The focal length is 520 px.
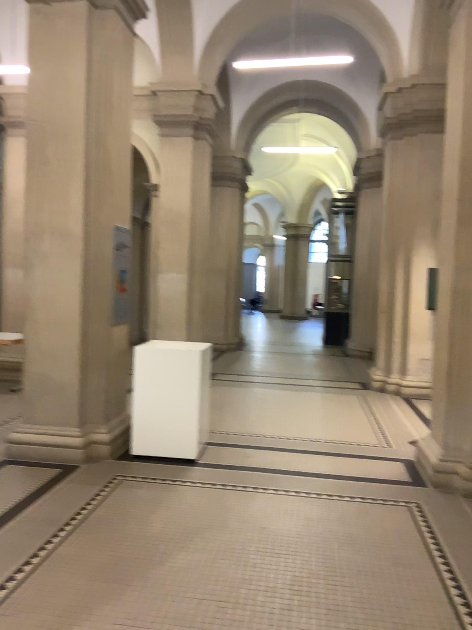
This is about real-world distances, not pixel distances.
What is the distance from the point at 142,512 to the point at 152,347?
60.4 inches

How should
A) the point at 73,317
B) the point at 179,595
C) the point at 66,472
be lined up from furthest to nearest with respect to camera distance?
the point at 73,317, the point at 66,472, the point at 179,595

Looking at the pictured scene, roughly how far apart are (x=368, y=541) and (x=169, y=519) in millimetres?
1274

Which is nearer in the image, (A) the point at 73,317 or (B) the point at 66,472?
(B) the point at 66,472

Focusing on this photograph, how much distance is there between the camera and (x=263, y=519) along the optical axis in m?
3.48

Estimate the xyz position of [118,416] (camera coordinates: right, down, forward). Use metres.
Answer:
(-1.10, 1.01, 4.92)

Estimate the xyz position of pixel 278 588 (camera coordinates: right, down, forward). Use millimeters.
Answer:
(220, 1440, 2695)

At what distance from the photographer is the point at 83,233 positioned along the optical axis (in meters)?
4.52

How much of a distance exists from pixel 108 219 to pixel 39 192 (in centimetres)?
62

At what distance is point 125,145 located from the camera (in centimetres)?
482

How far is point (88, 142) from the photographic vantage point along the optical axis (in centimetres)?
451

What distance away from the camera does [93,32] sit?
177 inches

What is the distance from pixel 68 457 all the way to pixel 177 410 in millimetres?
989

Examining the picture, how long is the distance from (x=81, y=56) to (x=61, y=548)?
12.5 ft

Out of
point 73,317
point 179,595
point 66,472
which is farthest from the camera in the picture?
point 73,317

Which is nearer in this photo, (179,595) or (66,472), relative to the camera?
(179,595)

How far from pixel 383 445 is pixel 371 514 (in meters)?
1.43

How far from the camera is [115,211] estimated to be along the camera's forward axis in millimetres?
4785

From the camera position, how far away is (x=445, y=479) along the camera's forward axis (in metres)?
4.18

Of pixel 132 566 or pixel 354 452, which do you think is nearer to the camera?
pixel 132 566

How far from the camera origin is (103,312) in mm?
4758

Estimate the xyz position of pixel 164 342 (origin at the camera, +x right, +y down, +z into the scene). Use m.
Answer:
(-0.64, 0.31, 4.77)

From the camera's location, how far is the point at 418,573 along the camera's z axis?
290 cm
